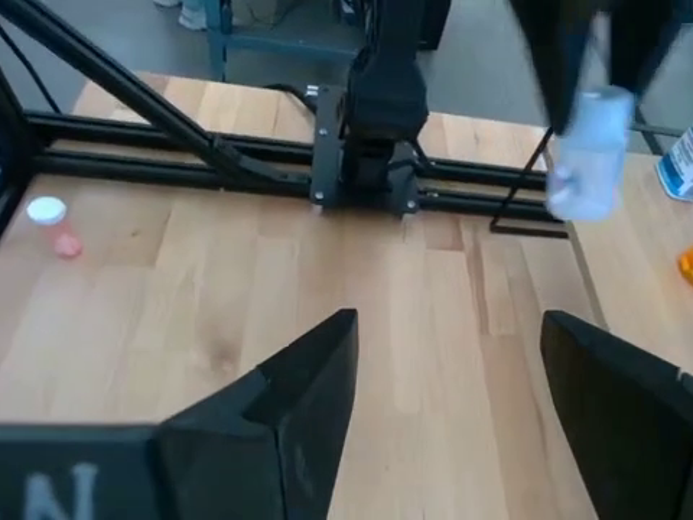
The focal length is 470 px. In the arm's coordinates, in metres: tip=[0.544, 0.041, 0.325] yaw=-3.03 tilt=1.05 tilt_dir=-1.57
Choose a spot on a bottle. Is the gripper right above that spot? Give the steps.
Bottle: pixel (576, 182)
Where the gripper would land: below the picture
Offset right in the picture ~ 0.081 m
Offset up in the picture ~ 0.116 m
Picture right, in the arm's axes = (cos(yaw), sin(yaw)) = (cos(-3.03), sin(-3.03)) = (-0.994, -0.111)
Picture up, in the arm's axes = (-sin(yaw), cos(yaw)) = (0.111, -0.994)
Move = offset right * picture right + offset up * picture up = 0.081 * (-0.994, -0.111) + 0.116 * (0.111, -0.994) = (-0.068, -0.124) m
Target = tip + move = (0.544, 0.041) + (-0.068, -0.124) = (0.476, -0.083) m
Length of the move = sqrt((-0.068)**2 + (-0.124)**2) = 0.141 m
Lined up (within 0.02 m)? 0.141 >= 0.02, so no
